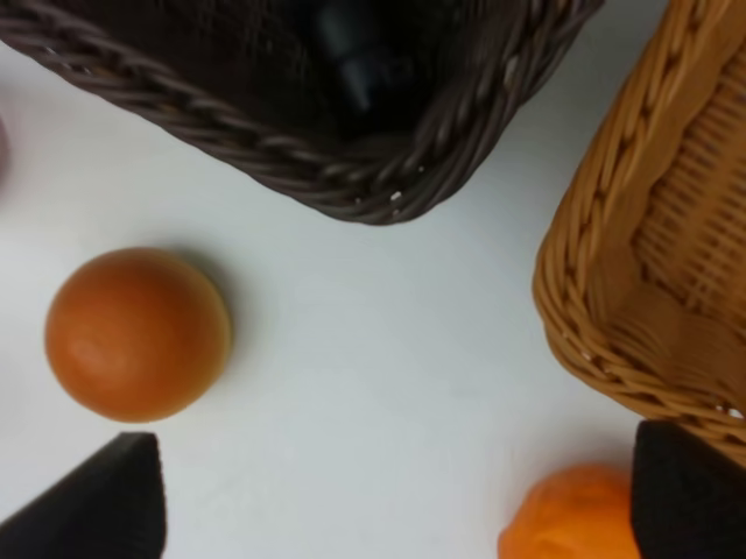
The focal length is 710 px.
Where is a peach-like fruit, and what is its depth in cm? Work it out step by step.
Pixel: (136, 331)
Opposite edges: (73, 398), (200, 271)
Apparent span = sqrt((200 - 73)^2 + (398 - 271)^2) = 180 px
Actual span ≈ 6.4 cm
Distance = focal length * actual span / apparent span = 710 * 6.4 / 180 = 25.2 cm
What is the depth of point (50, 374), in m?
0.300
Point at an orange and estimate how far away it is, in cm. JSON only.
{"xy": [570, 511], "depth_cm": 23.2}
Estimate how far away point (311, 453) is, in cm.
29.3
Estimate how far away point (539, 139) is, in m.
0.273
